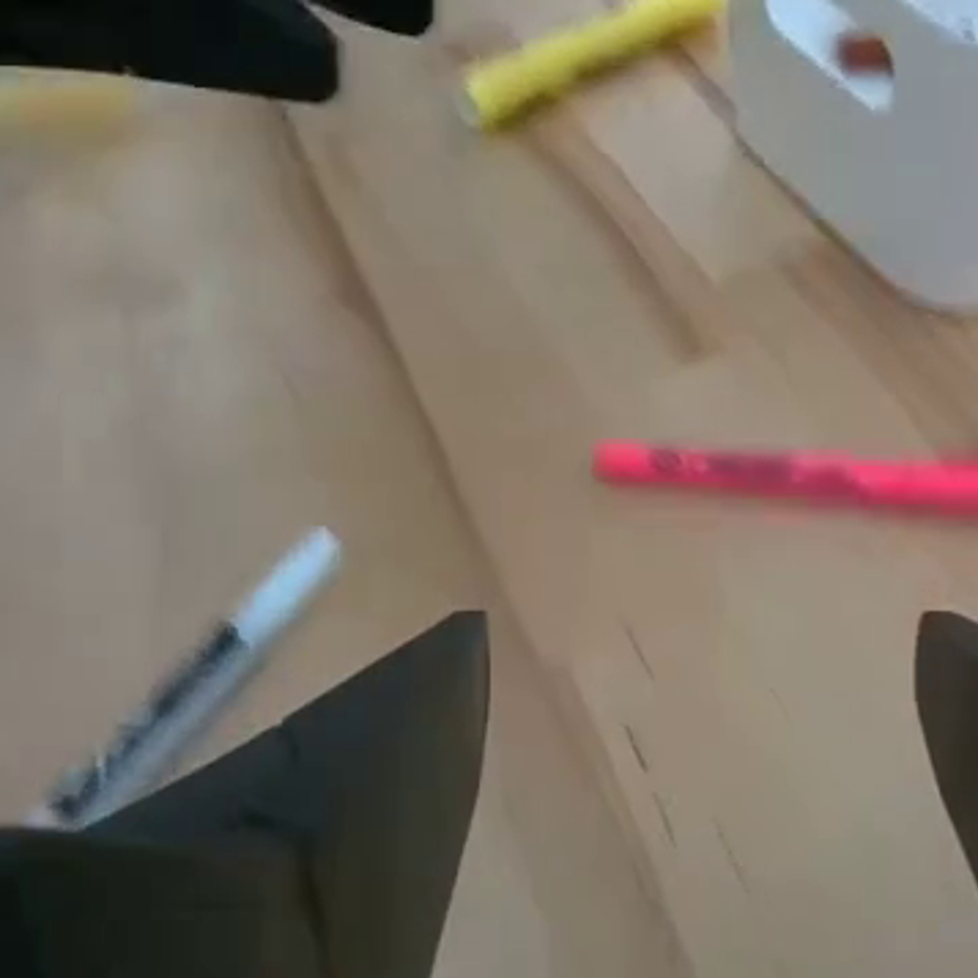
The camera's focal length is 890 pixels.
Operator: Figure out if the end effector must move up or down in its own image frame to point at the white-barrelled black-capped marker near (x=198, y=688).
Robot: Down.
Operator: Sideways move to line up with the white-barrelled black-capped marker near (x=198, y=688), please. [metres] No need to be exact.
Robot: Left: 0.10m.
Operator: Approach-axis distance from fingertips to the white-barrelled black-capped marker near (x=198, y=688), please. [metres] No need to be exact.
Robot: About 0.07m.
